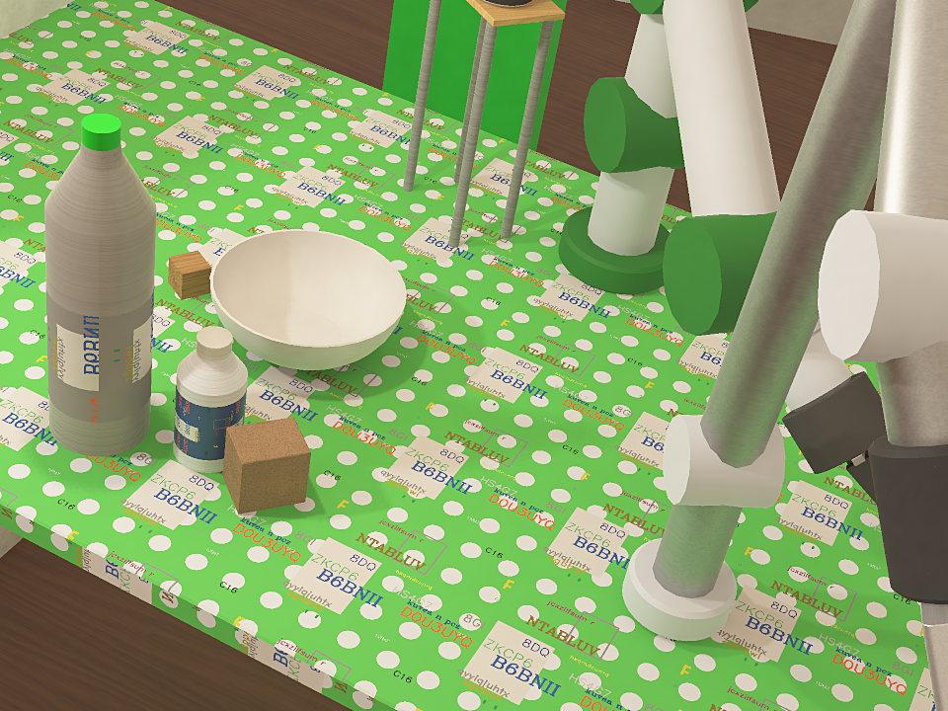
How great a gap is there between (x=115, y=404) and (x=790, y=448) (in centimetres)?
64.5

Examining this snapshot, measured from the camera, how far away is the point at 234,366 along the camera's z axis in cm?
132.1

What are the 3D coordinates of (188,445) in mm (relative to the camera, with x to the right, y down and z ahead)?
(-249, 79, 1351)

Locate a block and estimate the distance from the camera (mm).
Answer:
(189, 275), 1536 mm

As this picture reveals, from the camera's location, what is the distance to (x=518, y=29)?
2.871 meters

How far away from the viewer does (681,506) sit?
124.4 cm

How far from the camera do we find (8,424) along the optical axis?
137.6 centimetres

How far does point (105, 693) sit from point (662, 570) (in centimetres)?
120.6

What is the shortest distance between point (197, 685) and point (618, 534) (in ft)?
3.543

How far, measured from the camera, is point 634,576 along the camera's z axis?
130.0cm

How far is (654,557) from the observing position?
1319 mm

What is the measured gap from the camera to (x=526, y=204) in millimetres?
1786

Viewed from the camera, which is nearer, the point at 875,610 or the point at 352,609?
the point at 352,609

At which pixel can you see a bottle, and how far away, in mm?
[100, 296], 1253 mm

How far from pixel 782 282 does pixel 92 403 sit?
1.965 feet

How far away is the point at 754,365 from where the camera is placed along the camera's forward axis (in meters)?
1.127

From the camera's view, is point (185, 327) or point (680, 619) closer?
point (680, 619)

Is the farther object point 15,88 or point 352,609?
point 15,88

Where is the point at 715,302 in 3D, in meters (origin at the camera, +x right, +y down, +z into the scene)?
(0.193, -0.042, 1.241)
